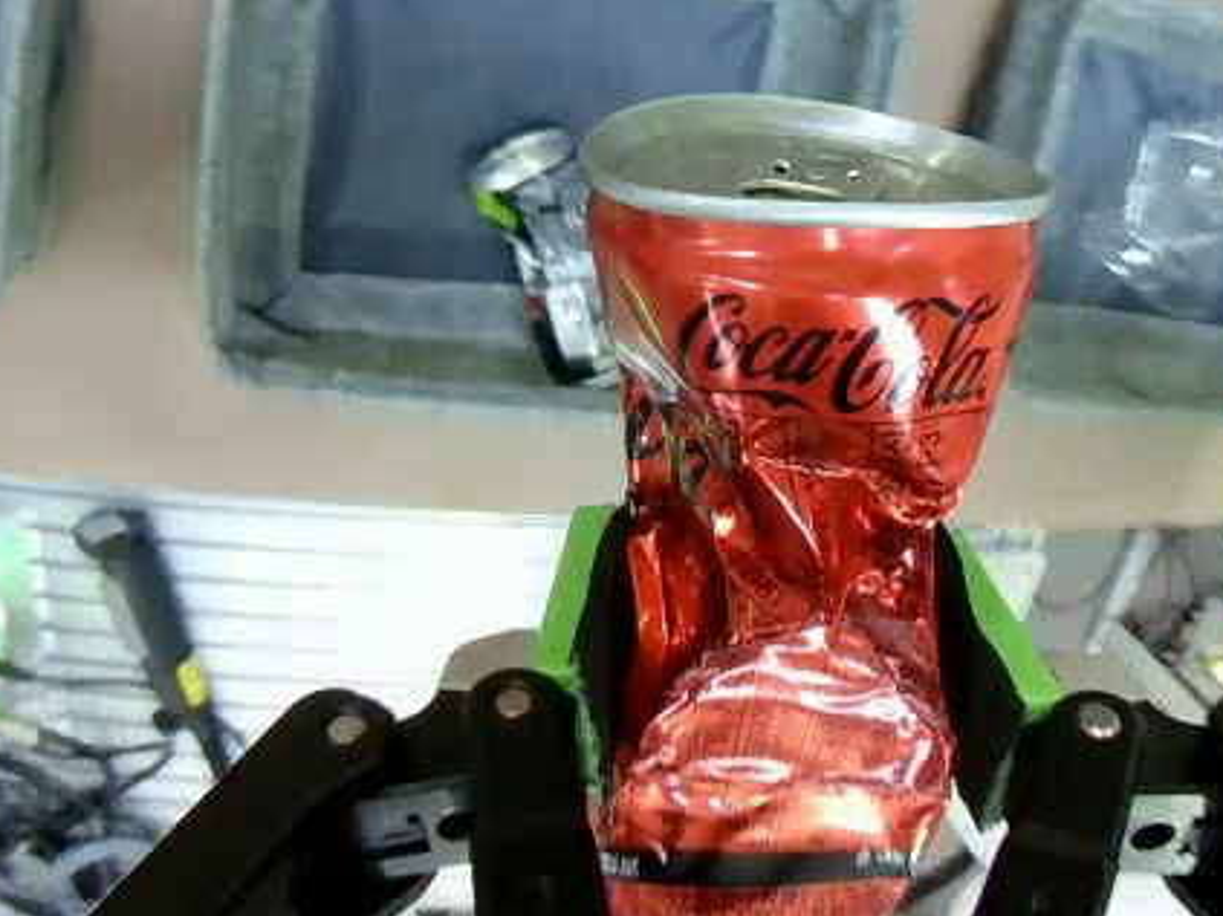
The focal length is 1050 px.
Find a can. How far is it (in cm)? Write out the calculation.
Position in the image: (524, 183)
Edge pixels: (513, 135), (584, 383)
Size in pixels = sqrt((584 - 513)^2 + (383 - 135)^2) = 258 px
Physical size ≈ 11.7 cm
Distance from the camera = focal length * physical size / size in pixels = 1050 * 11.7 / 258 = 47.6 cm
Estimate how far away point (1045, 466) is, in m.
0.66
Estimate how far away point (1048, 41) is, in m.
0.49
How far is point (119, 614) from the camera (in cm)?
61.9
